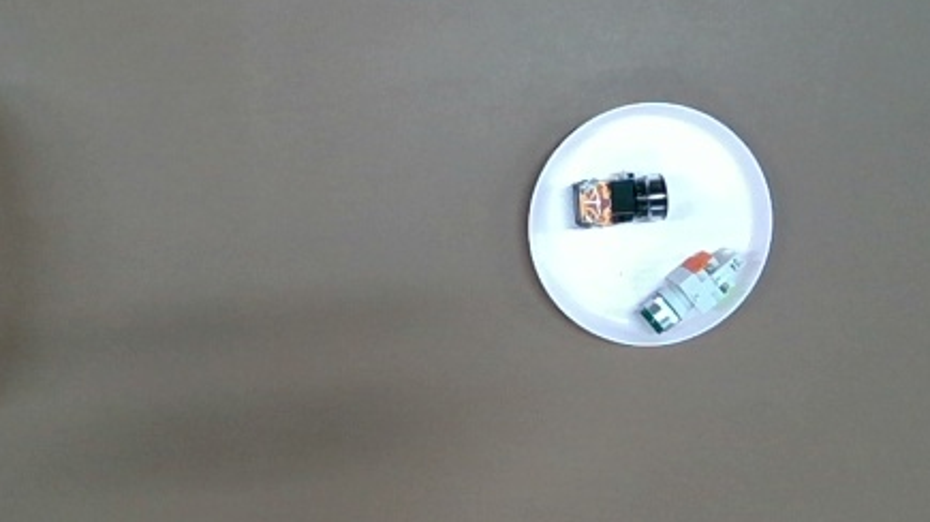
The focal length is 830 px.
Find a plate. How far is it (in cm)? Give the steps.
Pixel: (595, 272)
Opposite edges: (649, 103), (649, 345)
Size in the image = 345 - 103 = 242 px
Real size: about 18.4 cm
Depth = focal length * real size / size in the image = 830 * 18.4 / 242 = 63.1 cm
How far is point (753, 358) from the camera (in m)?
0.654
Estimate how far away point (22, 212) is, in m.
0.645
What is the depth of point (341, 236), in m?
0.645
